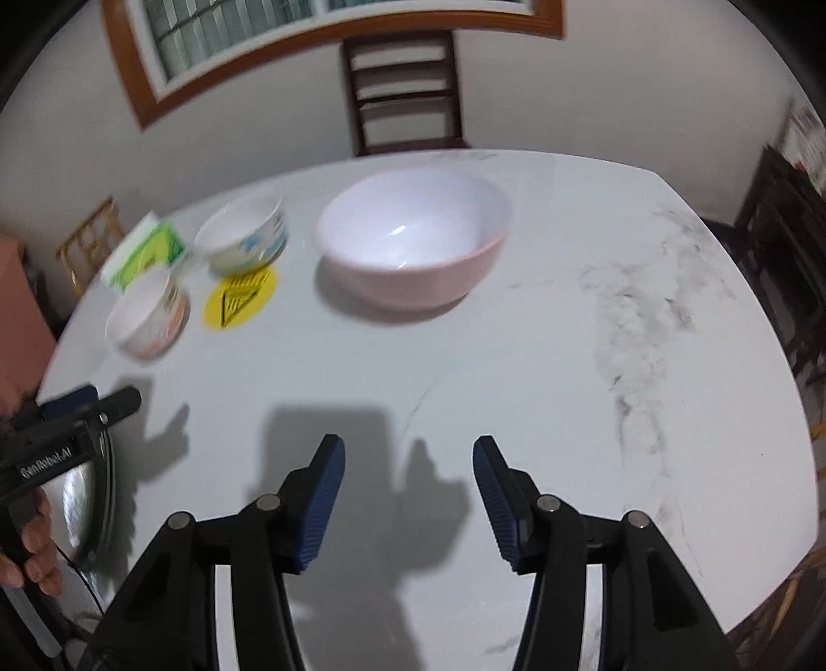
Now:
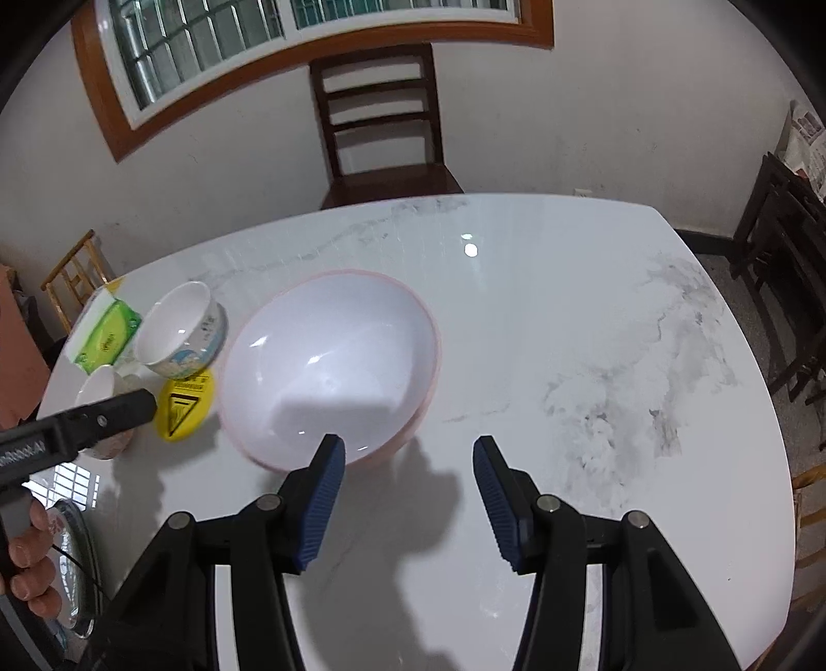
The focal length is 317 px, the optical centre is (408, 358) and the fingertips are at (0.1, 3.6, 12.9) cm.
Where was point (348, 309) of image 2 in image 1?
[417, 197]
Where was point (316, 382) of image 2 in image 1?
[384, 257]
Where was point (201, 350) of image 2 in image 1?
[266, 245]
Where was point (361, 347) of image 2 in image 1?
[426, 229]
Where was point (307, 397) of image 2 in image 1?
[377, 268]
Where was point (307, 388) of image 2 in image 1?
[377, 262]
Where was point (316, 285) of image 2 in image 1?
[384, 178]
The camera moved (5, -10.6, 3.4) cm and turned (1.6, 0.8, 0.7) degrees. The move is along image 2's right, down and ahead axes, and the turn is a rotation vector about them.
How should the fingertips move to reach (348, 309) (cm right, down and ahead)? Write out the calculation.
Match in image 1: (417, 197)
Lens distortion: too large to triangulate
Depth by eye ≈ 24.7 cm
Right of the camera = (x - centre x) · depth / focal length = (348 - 408) · 24.7 / 317 = -4.7 cm
Down from the camera = (y - centre y) · depth / focal length = (309 - 358) · 24.7 / 317 = -3.8 cm
Offset = (right, down, depth) - fingertips = (-4.7, -3.8, 24.7) - (0.1, 3.6, 12.9) = (-4.8, -7.4, 11.8) cm
Between the fingers? no
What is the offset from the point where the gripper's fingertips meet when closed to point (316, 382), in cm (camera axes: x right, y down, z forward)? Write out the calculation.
Match in image 1: (384, 257)
Lens distortion: small
With the camera's turn undone = (384, 257) rotated by (-1.6, -0.8, -0.7) degrees = (379, 267)
Disparity in y = 267 - 382 = -115 px
Pixels from centre = 267 - 358 = -91 px
Depth = (focal length · move down - pixels from centre · move ahead) / disparity = (317 · (-10.6) - (-91) · 3.4) / (-115) = (-3360.2 - (-309.4)) / (-115) = -3050.8 / (-115) = 26.5 cm
Right of the camera ≈ -8.0 cm
Down from the camera ≈ 2.1 cm
Offset = (right, down, depth) - fingertips = (-8.0, 2.1, 26.5) - (0.1, 3.6, 12.9) = (-8.1, -1.5, 13.6) cm
Between the fingers? no
